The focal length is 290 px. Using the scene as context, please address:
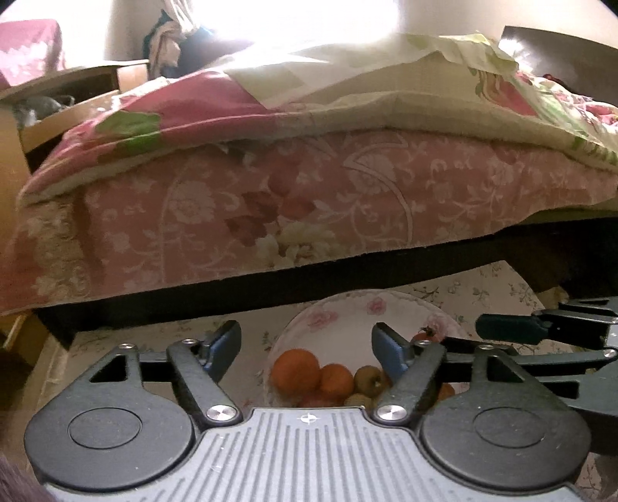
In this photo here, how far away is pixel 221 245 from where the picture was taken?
0.252m

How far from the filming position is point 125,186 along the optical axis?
222 millimetres

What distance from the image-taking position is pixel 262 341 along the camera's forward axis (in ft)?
0.891

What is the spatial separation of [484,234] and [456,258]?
46mm

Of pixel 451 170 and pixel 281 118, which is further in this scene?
pixel 451 170

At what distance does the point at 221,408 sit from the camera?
60 millimetres

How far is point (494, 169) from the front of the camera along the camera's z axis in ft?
0.867

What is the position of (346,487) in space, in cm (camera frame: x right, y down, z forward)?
(0.6, 3.8, 3.7)

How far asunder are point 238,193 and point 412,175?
0.530ft

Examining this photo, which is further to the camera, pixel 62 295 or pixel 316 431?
pixel 62 295

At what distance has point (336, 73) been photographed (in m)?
0.226

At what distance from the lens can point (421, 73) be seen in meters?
0.247

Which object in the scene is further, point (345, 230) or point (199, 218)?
point (345, 230)

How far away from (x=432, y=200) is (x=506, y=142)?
0.139 meters

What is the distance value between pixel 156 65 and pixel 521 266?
2619 millimetres

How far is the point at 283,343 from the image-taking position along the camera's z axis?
23.8 cm

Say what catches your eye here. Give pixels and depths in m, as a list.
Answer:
- plate (344,317): 0.270 m
- orange (296,371): 0.200 m

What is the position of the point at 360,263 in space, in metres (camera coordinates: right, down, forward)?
(0.052, 0.002, 0.288)
